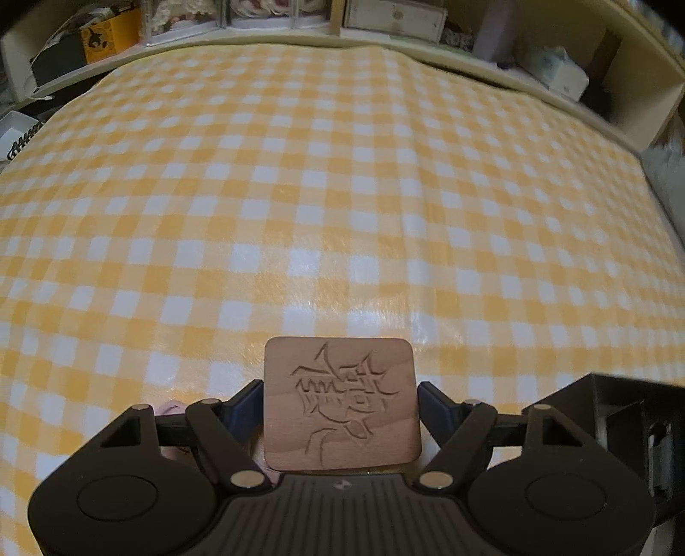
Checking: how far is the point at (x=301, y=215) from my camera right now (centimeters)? 22.4
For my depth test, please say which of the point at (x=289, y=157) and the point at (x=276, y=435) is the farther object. point at (x=289, y=157)
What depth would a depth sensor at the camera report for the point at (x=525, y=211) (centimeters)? 26.6
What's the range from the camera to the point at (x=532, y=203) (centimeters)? 27.2
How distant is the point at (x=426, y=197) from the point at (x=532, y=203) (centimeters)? 12.8
